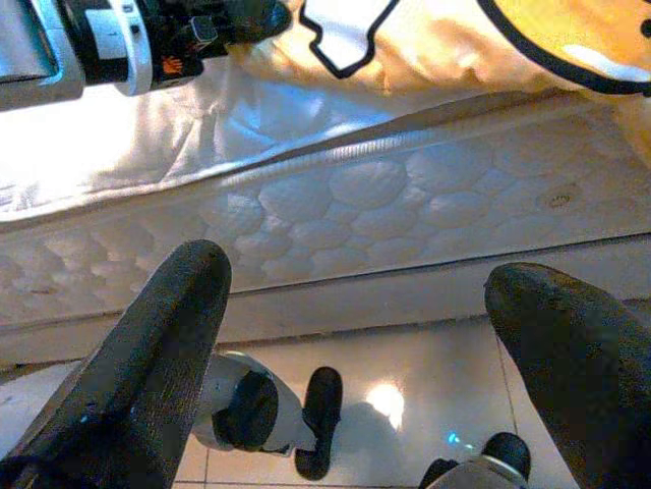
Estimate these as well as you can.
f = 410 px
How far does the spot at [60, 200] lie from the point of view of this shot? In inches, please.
14.5 inches
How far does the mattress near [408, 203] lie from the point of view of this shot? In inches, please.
14.8 inches
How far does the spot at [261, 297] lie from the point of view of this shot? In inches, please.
23.3 inches
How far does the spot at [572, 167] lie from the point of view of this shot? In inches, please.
13.0 inches
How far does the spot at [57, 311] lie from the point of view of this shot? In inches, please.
24.8 inches
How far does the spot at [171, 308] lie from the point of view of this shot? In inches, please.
2.8 inches
